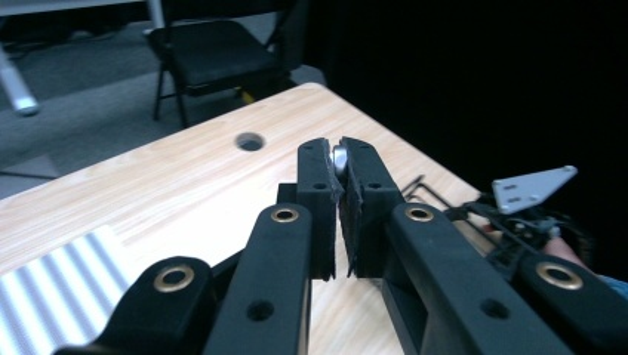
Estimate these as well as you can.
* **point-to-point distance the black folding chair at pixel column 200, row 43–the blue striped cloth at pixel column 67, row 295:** 1090 millimeters.
